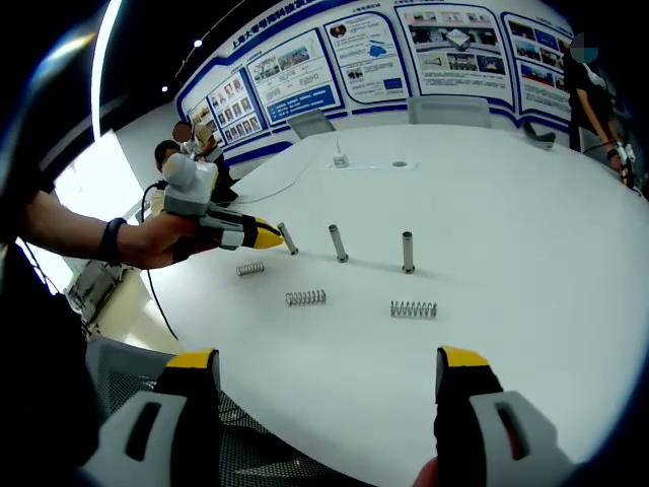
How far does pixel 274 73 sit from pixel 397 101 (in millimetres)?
1546

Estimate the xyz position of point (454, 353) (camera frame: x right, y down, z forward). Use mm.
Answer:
(66, 53, 88)

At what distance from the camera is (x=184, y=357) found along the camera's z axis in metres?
0.083

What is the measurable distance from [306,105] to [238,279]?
2.522 m

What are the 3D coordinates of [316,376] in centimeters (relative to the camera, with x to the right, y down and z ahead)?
(-1.2, 12.7, 18.9)

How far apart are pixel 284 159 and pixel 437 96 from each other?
800mm

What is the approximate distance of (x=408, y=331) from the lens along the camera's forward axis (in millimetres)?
199

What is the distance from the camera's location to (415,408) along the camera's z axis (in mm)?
139

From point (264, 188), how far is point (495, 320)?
26.85 inches

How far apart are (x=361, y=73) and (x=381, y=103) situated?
0.395 m

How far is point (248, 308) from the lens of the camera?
0.284m

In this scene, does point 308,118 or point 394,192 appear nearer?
point 394,192

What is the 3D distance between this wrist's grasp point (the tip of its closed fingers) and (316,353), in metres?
0.098

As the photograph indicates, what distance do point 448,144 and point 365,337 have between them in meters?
0.670

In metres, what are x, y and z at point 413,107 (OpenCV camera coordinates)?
(0.417, -0.712, 0.816)

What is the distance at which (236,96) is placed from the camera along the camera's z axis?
7.659 feet

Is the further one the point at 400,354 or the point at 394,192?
the point at 394,192

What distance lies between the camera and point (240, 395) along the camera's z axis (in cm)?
18.6

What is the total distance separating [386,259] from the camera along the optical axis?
28.3 cm

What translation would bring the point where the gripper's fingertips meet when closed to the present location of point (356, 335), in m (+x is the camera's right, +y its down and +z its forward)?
(0.026, 0.028, 0.089)

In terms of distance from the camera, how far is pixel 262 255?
1.224 ft

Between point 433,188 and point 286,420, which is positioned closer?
point 286,420

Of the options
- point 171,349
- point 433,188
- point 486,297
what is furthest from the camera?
point 171,349

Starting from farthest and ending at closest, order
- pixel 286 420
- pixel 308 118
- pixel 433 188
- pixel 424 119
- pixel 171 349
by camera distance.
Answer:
pixel 308 118, pixel 171 349, pixel 424 119, pixel 433 188, pixel 286 420

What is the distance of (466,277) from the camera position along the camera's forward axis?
22.1 cm

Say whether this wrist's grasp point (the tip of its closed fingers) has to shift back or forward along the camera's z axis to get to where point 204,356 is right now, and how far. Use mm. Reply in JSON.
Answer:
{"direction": "back", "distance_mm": 37}

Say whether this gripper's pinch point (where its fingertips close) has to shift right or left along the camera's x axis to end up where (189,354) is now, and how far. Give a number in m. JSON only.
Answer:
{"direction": "left", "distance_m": 0.079}
